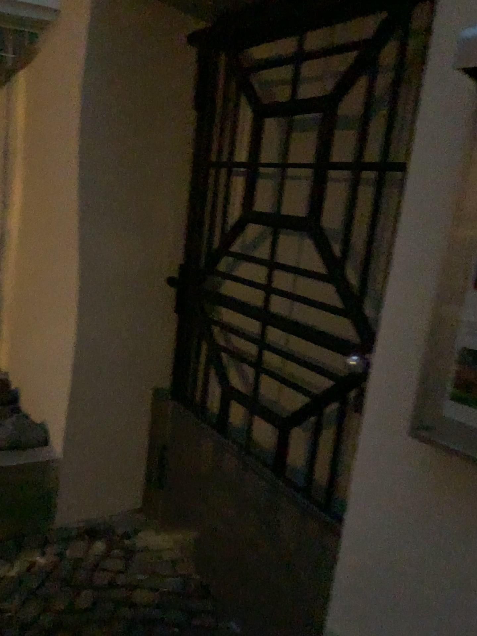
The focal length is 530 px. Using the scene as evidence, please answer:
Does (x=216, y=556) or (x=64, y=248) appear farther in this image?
(x=64, y=248)

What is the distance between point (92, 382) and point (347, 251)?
121 cm

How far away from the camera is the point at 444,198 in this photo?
798mm

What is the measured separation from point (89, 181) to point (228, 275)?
64 centimetres

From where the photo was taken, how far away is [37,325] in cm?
274

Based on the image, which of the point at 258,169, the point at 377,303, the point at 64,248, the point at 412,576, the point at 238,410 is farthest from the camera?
the point at 64,248

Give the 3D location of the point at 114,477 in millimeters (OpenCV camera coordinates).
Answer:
(-533, 717, 2279)

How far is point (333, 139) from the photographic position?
157 centimetres

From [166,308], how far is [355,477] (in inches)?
55.4

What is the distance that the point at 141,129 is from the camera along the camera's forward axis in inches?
79.0

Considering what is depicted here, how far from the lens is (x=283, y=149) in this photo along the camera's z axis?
1747mm

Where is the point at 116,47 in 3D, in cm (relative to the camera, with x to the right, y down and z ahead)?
(-43, -95, 189)

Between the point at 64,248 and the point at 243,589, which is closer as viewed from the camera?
the point at 243,589

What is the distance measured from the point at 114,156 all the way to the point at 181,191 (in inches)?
11.9

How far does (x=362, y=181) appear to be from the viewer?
1545 millimetres

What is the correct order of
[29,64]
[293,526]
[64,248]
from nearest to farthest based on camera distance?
[293,526] < [64,248] < [29,64]

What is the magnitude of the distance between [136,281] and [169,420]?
23.3 inches

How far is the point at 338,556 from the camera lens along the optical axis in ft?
3.22

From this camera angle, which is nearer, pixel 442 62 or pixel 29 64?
pixel 442 62

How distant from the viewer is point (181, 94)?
2051 millimetres

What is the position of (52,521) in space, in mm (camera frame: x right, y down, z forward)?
(-761, 865, 2166)

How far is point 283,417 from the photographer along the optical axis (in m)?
1.82

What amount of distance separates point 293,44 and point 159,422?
1553mm
